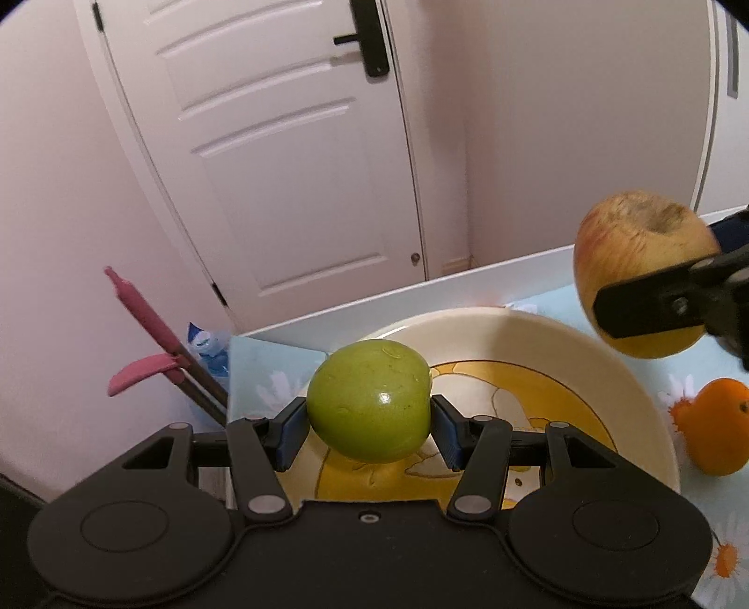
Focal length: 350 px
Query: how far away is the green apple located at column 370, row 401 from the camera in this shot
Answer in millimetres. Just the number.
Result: 123
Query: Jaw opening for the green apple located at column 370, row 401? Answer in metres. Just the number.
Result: 0.049
